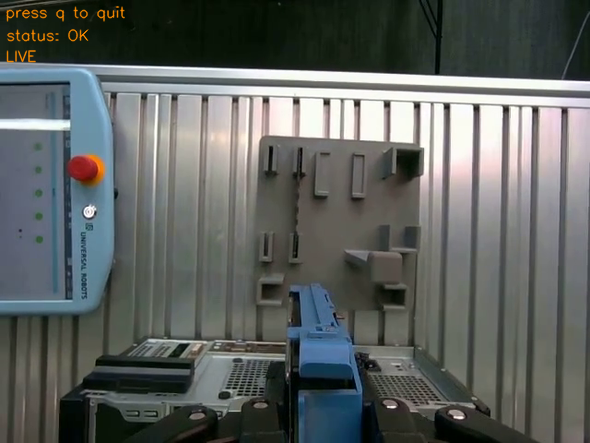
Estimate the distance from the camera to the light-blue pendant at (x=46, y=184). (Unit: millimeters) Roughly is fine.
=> 431 millimeters
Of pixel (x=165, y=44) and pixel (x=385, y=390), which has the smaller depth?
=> pixel (x=385, y=390)
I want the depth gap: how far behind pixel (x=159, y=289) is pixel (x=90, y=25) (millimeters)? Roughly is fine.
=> 816 millimeters
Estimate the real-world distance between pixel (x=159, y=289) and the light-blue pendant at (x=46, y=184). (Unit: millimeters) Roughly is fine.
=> 183 millimeters
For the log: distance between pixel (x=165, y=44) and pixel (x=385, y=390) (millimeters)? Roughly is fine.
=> 1347 millimeters
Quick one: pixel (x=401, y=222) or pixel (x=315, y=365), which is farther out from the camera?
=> pixel (x=401, y=222)
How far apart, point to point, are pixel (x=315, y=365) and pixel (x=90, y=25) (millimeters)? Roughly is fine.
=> 1567 millimeters
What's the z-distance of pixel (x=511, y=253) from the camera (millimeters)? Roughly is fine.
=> 478 millimeters
